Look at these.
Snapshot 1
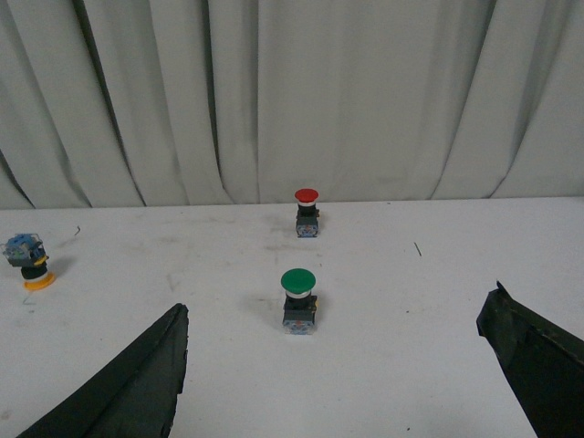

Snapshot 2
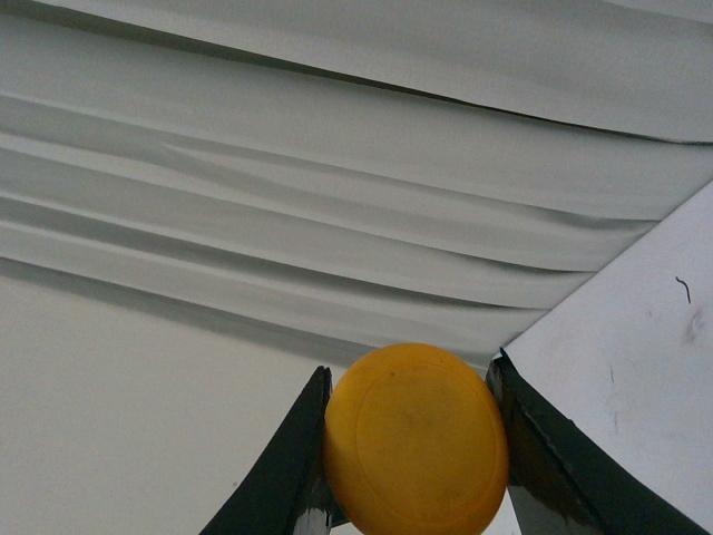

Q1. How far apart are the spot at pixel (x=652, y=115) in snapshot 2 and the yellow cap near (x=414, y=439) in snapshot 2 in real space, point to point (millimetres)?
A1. 359

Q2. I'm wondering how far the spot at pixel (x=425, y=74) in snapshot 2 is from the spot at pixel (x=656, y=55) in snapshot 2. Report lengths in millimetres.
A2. 152

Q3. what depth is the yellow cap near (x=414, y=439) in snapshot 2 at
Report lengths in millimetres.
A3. 79

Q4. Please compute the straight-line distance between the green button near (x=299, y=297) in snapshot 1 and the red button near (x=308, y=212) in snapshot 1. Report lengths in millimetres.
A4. 216

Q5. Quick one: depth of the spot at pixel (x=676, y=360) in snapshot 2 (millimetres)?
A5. 393

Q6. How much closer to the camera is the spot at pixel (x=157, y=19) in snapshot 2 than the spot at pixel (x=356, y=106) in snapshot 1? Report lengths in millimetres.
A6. 278

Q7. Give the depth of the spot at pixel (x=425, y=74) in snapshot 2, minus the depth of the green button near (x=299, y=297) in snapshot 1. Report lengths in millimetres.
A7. -68

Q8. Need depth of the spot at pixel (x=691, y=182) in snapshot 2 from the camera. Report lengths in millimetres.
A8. 397

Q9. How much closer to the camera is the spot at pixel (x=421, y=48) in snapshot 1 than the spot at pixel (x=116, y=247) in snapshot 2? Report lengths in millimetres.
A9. 123

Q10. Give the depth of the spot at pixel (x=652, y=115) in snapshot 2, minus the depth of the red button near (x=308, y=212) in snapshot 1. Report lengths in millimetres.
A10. -252

